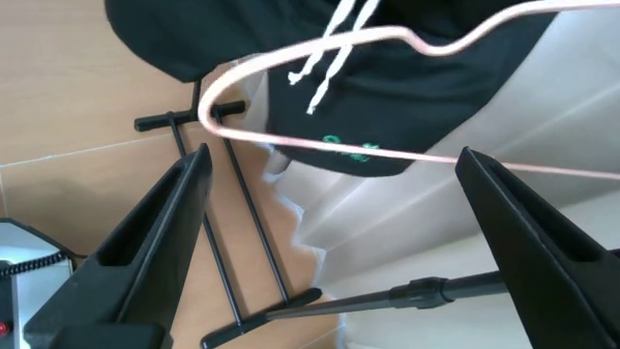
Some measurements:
How far away from the viewer does point (144, 95) sit? [cm]
121.5
Quick one: point (407, 208) or point (282, 170), which is farther out from the camera?
point (282, 170)
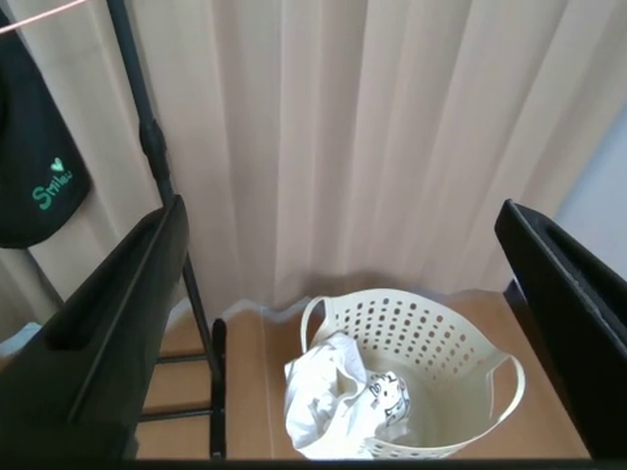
How far away from the viewer does point (329, 136) sit? [cm]
90.6
Quick one: point (325, 276) or point (575, 77), which is farther out from the camera?
point (325, 276)
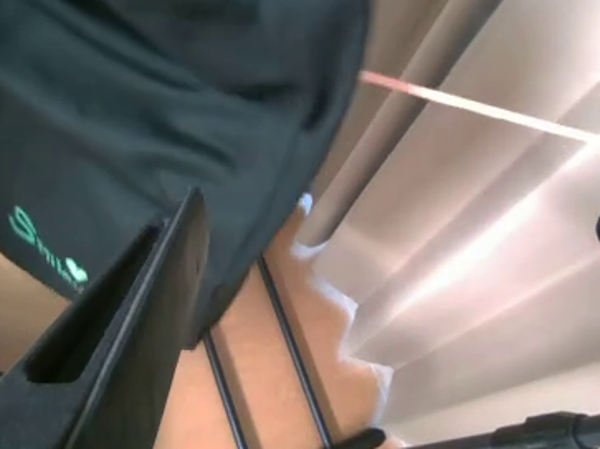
How far away from the viewer does point (351, 322) sit? [cm]
118.4
Quick one: point (296, 413) or point (481, 309), which is farther out from the camera?
point (296, 413)
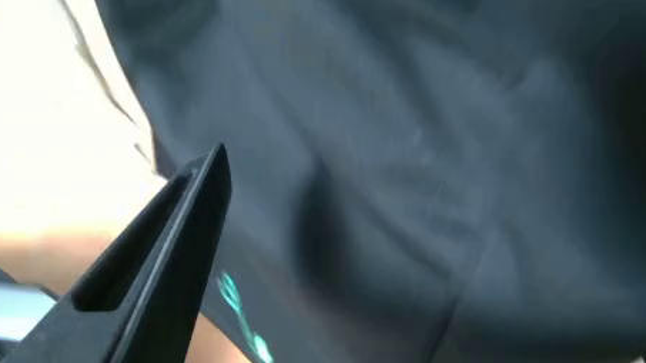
How far away from the viewer does point (91, 191) sit? [cm]
117.4
Quick one: point (4, 7) or point (19, 241), which is farther out from the camera?
point (4, 7)
